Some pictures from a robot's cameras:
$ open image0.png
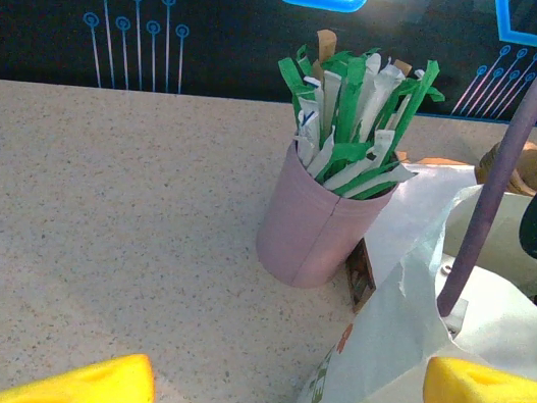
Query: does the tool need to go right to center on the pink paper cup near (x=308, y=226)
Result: Yes
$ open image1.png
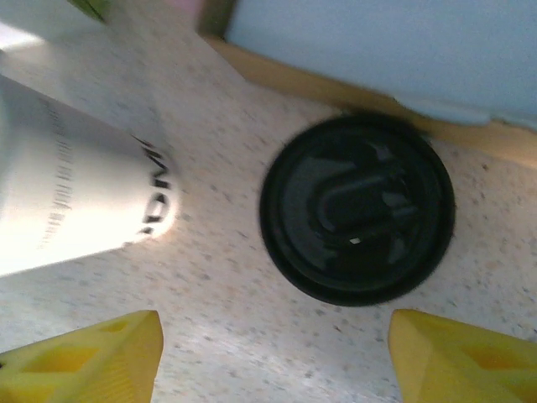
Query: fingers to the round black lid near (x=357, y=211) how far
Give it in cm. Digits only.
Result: 6.6
